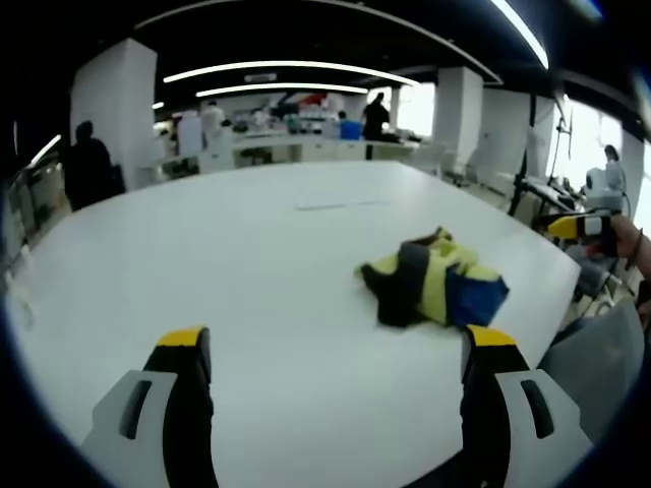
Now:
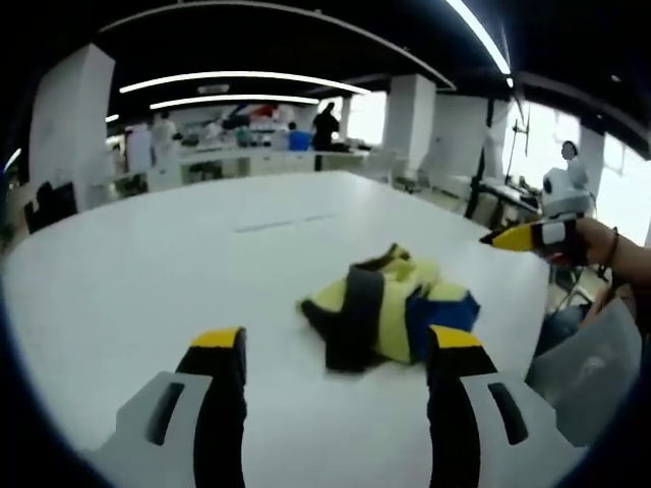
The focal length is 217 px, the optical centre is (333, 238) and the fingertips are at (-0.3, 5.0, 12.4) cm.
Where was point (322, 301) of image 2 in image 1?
[379, 266]
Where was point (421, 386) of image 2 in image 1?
[455, 349]
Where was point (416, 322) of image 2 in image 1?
[453, 293]
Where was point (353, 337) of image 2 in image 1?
[401, 298]
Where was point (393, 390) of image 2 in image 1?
[431, 347]
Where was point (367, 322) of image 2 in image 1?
[414, 287]
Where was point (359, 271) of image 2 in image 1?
[409, 246]
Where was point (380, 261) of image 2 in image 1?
[427, 240]
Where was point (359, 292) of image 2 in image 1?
[408, 262]
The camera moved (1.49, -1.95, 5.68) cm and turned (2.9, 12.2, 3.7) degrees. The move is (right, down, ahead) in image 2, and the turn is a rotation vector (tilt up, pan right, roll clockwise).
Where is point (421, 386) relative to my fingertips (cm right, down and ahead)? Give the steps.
Match in image 1: (455, 349)
Lens distortion: too large to triangulate
Depth ≈ 17.8 cm
Right of the camera ≈ 9.5 cm
Down from the camera ≈ 15.9 cm
From the fingertips = (right, down, depth) - fingertips = (9.5, 15.9, 17.8) - (-0.3, 5.0, 12.4) = (9.8, 10.9, 5.4) cm
Would closing now pinch that exact spot? no
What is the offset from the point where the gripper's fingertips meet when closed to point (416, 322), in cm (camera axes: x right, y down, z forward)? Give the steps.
Match in image 1: (453, 293)
Lens distortion: too large to triangulate
Depth ≈ 21.4 cm
Right of the camera ≈ 9.2 cm
Down from the camera ≈ 9.3 cm
From the fingertips = (right, down, depth) - fingertips = (9.2, 9.3, 21.4) - (-0.3, 5.0, 12.4) = (9.5, 4.3, 9.0) cm
Would closing now pinch that exact spot? no
